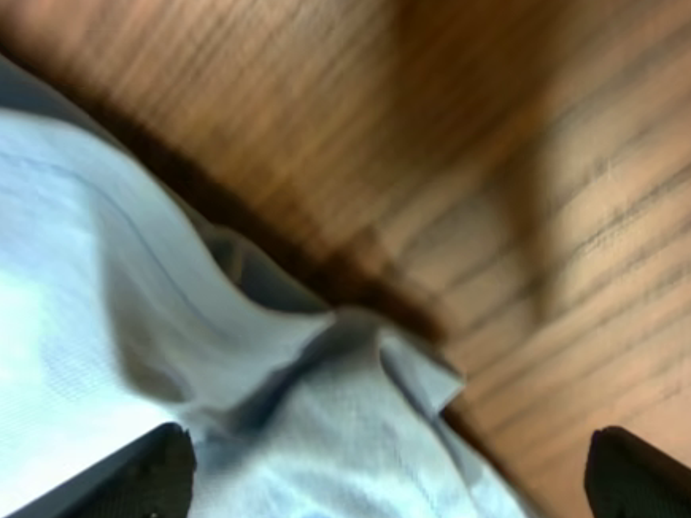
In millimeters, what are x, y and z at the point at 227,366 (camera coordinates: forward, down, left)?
(111, 23, 25)

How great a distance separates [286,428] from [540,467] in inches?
2.82

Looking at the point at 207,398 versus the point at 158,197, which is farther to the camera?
the point at 207,398

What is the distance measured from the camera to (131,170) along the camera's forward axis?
86mm

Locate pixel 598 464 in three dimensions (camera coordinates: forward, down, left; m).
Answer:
(0.088, 0.037, -0.045)

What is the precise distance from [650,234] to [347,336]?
61mm

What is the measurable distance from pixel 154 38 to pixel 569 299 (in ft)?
0.285

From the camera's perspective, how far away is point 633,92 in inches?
3.02

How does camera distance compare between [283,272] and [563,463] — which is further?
[563,463]

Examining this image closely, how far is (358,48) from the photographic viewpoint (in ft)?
0.252

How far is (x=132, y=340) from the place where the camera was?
10.9 cm

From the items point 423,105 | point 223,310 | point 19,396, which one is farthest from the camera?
point 19,396

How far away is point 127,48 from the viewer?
0.080m

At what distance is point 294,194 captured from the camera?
0.092 meters

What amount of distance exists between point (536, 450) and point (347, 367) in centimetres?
6.2

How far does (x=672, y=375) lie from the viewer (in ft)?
0.366

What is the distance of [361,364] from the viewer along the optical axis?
0.349ft

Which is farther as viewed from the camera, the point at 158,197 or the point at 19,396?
the point at 19,396

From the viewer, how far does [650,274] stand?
0.096 m

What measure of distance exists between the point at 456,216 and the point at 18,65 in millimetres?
74

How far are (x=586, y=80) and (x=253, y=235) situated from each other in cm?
6.3

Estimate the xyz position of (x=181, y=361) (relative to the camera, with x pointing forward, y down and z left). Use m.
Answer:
(0.112, 0.022, 0.034)

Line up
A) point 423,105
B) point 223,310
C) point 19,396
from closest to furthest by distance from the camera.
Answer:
point 423,105 → point 223,310 → point 19,396
